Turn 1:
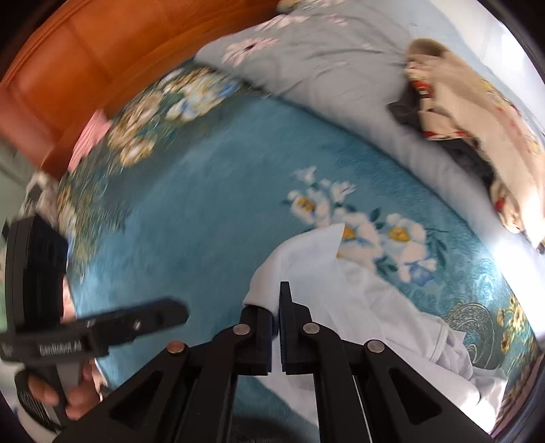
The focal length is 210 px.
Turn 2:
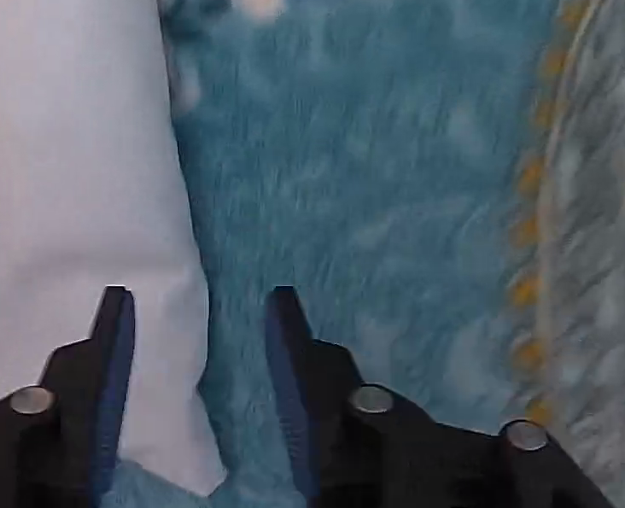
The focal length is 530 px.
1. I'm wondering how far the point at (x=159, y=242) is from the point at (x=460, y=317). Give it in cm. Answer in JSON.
{"estimate_cm": 9.5}
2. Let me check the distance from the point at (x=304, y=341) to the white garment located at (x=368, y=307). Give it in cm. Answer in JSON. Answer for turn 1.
{"estimate_cm": 16.4}
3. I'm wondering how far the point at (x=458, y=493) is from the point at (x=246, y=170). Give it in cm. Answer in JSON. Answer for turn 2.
{"estimate_cm": 12.5}
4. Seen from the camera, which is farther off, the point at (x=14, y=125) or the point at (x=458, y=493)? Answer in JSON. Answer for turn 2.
{"estimate": "point at (x=14, y=125)"}
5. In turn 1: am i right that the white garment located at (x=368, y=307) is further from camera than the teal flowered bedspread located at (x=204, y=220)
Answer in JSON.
{"estimate": false}
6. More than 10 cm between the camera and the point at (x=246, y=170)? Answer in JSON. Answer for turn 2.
{"estimate": true}
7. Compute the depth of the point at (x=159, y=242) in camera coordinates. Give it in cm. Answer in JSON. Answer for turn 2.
{"estimate_cm": 16.3}
